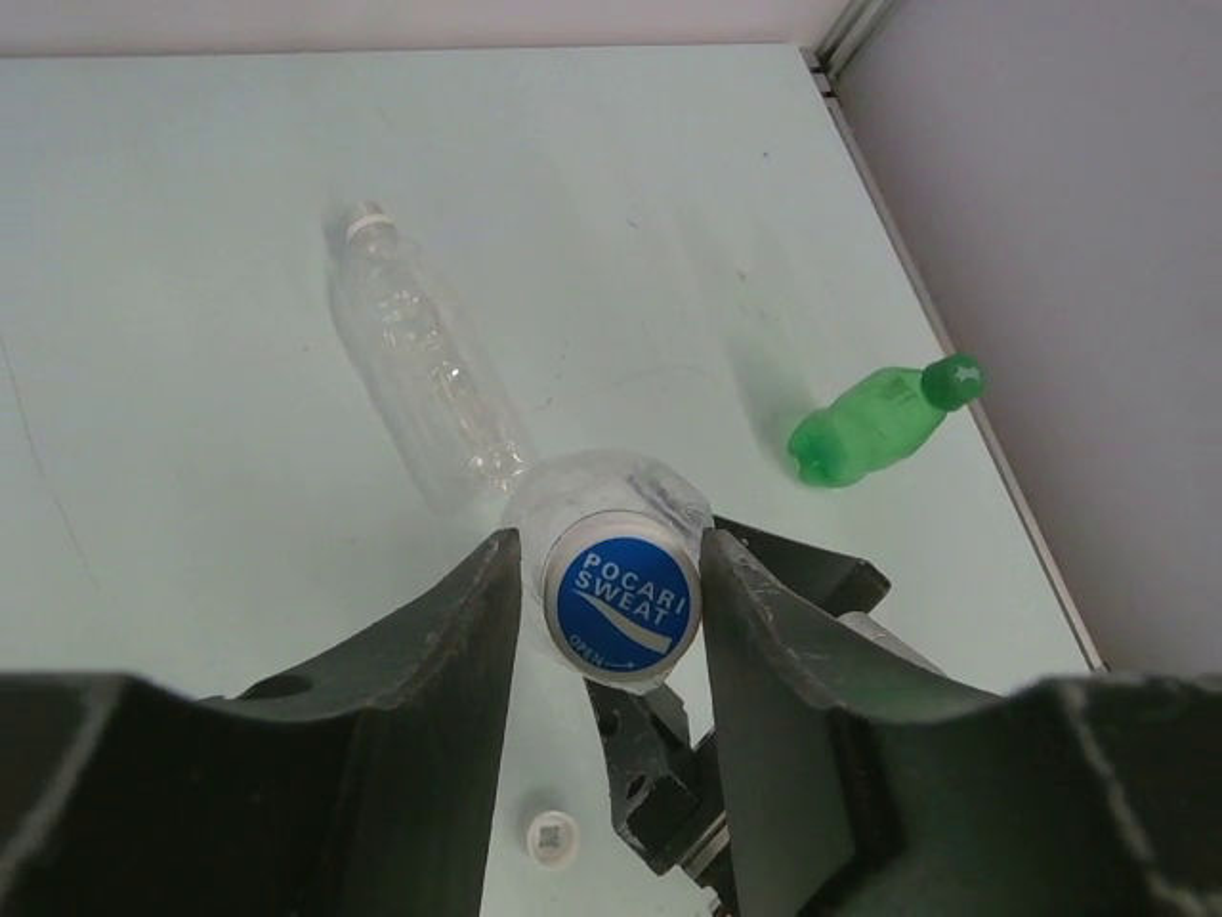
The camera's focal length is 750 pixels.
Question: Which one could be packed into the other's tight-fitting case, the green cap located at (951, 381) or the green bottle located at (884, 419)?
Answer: the green cap

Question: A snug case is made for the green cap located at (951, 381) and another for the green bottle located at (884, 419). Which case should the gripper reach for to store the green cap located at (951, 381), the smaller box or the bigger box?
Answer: the smaller box

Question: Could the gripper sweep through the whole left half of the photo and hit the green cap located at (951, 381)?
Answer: no

